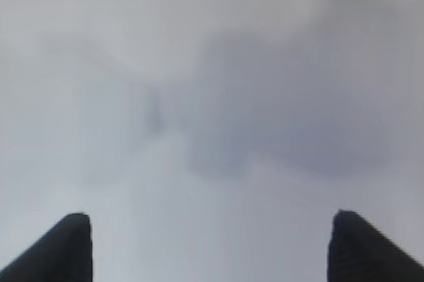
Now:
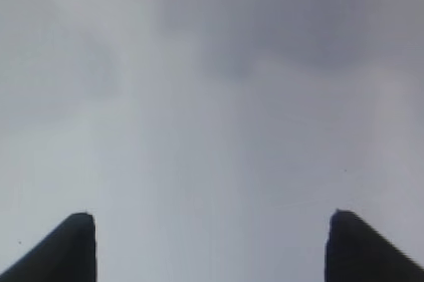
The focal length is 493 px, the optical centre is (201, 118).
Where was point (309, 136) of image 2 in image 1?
out of view
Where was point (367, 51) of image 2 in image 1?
[416, 194]
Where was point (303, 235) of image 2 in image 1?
out of view
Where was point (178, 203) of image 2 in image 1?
out of view
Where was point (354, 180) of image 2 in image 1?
out of view
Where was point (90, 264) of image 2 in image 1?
on the gripper
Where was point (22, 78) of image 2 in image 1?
[39, 199]
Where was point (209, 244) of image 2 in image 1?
out of view
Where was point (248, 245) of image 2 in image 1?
out of view
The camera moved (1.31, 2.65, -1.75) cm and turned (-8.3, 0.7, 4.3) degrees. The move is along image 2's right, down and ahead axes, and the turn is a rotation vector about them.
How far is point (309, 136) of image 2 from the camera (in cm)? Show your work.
Same point in image 1: out of view, so can't triangulate
Depth ~ 24.2 cm
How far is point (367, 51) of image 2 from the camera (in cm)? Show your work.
Same point in image 1: (416, 194)
Lens distortion: small
Corrected for the turn = (416, 194) rotated by (8.3, -0.7, -4.3) degrees = (409, 106)
Shift in y = 106 - 51 = 55 px
Pixels from centre = 106 - 118 = -12 px
Depth = (focal length * move down - pixels from centre * move ahead) / shift = (493 * 2.65 - (-12) * (-1.75)) / 55 = (1306.45 - 21) / 55 = 1285.45 / 55 = 23.4 cm
